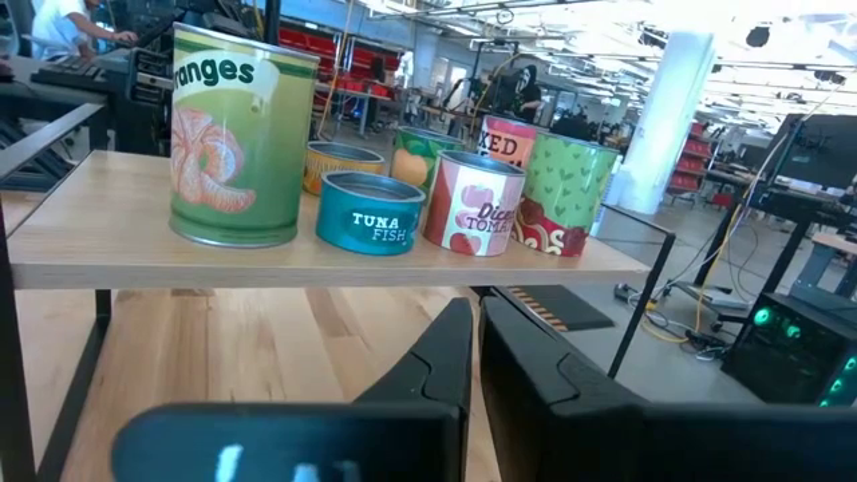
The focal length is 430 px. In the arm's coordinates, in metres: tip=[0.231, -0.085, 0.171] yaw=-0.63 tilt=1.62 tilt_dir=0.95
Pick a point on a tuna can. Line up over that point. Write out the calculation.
Tuna can: pixel (371, 212)
Where the gripper would land: below the picture
Error right in the picture ≈ -0.045 m
Error up in the picture ≈ 0.158 m
Picture right, in the arm's axes = (cos(yaw), sin(yaw)) = (cos(-0.63), sin(-0.63)) = (0.808, -0.589)
Picture up, in the arm's axes = (-sin(yaw), cos(yaw)) = (0.589, 0.808)
Move = error right × picture right + error up × picture up = -0.045 × (0.808, -0.589) + 0.158 × (0.589, 0.808) = (0.057, 0.154) m
New position = tip + move = (0.231, -0.085) + (0.057, 0.154) = (0.288, 0.069) m
Length of the move = √(0.057² + 0.154²) = 0.164 m
Lined up to begin with (within 0.02 m)? 0.164 ≥ 0.02, so no
